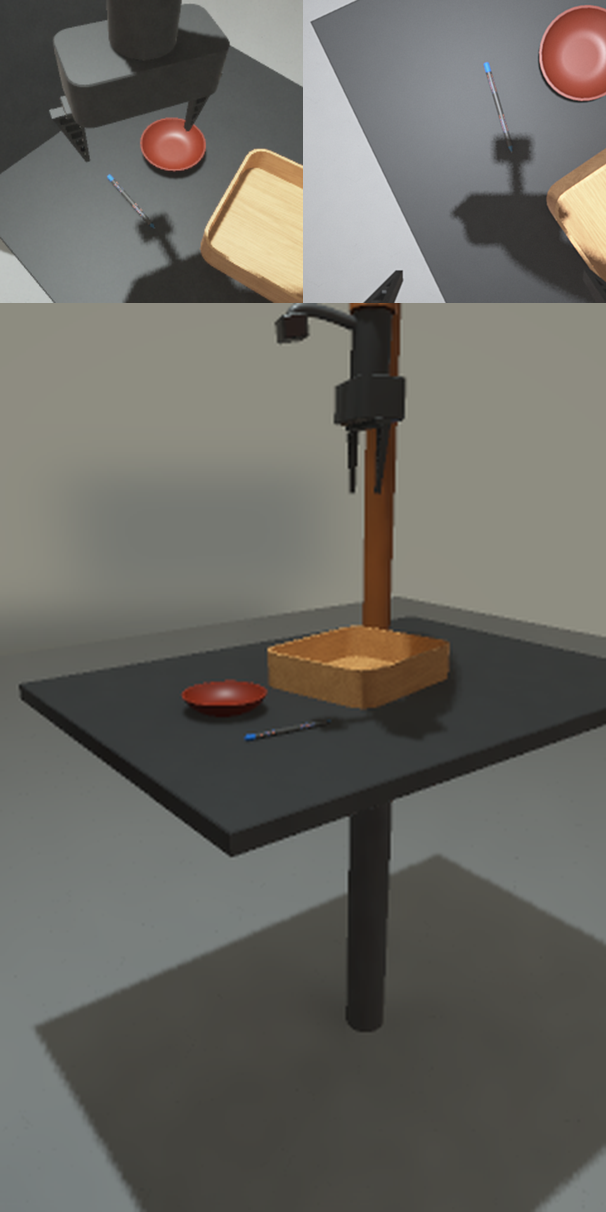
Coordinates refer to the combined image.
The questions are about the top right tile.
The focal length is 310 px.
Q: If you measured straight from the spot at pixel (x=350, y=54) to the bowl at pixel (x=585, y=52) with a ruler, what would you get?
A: 336 mm.
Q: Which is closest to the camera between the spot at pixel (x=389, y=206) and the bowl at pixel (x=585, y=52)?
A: The bowl at pixel (x=585, y=52).
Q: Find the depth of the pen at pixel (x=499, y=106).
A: 448 mm.
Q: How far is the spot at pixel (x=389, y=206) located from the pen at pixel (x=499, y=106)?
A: 1111 mm.
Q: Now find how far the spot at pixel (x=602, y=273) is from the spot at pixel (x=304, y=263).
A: 1447 mm.
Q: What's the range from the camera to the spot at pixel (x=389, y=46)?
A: 462 mm.
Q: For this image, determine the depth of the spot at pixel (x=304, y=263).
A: 1527 mm.
